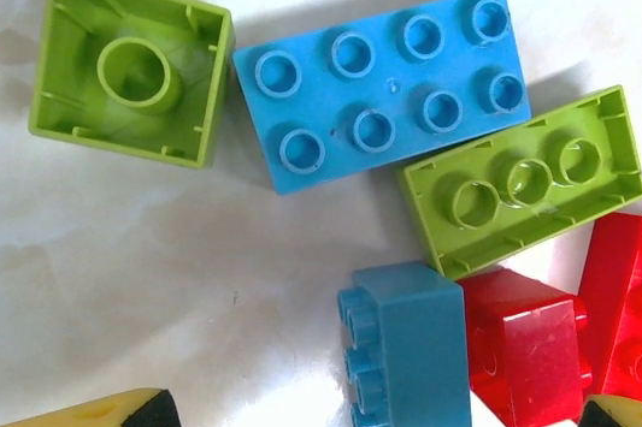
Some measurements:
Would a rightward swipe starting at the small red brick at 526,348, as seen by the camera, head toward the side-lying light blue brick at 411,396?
no
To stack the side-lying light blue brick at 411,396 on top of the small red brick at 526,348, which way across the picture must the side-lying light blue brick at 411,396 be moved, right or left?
right
